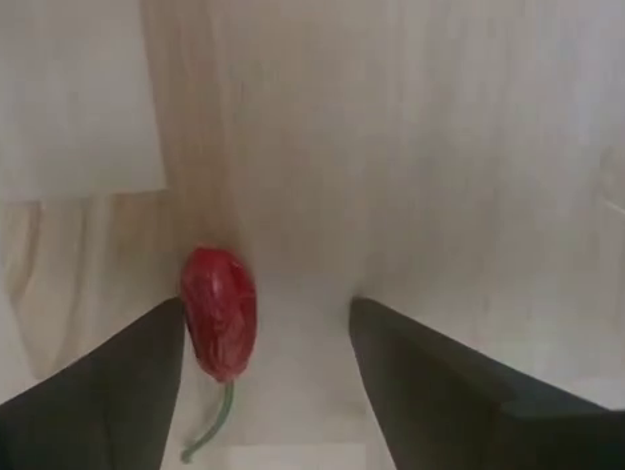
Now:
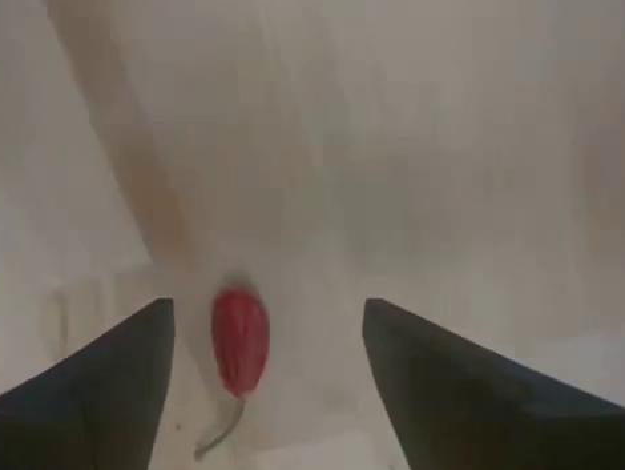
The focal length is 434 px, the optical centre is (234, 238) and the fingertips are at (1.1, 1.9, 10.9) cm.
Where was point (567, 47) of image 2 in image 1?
out of view
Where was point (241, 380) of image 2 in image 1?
[223, 361]
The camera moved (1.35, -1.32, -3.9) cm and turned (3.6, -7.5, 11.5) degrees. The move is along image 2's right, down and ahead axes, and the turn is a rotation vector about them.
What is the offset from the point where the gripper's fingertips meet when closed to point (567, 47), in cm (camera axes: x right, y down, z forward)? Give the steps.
Match in image 1: out of view, so can't triangulate
Estimated depth ≈ 10.4 cm
Right of the camera ≈ 8.1 cm
Down from the camera ≈ -4.7 cm
From the fingertips = (right, down, depth) - fingertips = (8.1, -4.7, 10.4) - (1.1, 1.9, 10.9) = (7.0, -6.6, -0.5) cm
Between the fingers? no
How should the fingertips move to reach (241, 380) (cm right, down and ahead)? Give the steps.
Match in image 1: (223, 361)
Lens distortion: small
Without the rotation = (223, 361) rotated by (-3.6, 7.5, -11.5) degrees = (308, 386)
Shift in x = 308 - 241 = 67 px
Pixels from centre = 308 - 234 = 74 px
Depth = (focal length * move right - pixels from centre * move ahead) / shift = (434 * 1.35 - 74 * (-3.9)) / 67 = (585.9 - (-288.6)) / 67 = 874.5 / 67 = 13.1 cm
Right of the camera = (x - centre x) * depth / focal length = (241 - 234) * 13.1 / 434 = 0.2 cm
Down from the camera = (y - centre y) * depth / focal length = (380 - 238) * 13.1 / 434 = 4.3 cm
From the fingertips = (right, down, depth) - fingertips = (0.2, 4.3, 13.1) - (1.1, 1.9, 10.9) = (-0.9, 2.4, 2.2) cm
Between the fingers? no
